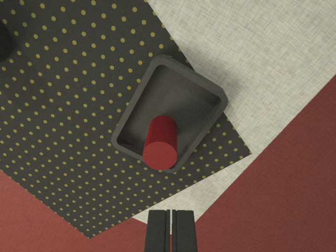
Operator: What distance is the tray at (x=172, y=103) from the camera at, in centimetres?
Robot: It's 26.4 centimetres away.
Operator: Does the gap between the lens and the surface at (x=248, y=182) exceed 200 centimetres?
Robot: no
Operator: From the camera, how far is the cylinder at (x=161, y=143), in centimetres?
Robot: The cylinder at (x=161, y=143) sits about 22.0 centimetres away.
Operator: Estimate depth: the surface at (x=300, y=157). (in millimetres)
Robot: It's about 1045 millimetres away.
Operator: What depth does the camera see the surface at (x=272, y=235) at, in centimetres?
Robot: I'd estimate 128.7 centimetres.
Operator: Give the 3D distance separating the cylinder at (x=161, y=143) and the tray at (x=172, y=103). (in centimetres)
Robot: I'd say 6.2 centimetres.
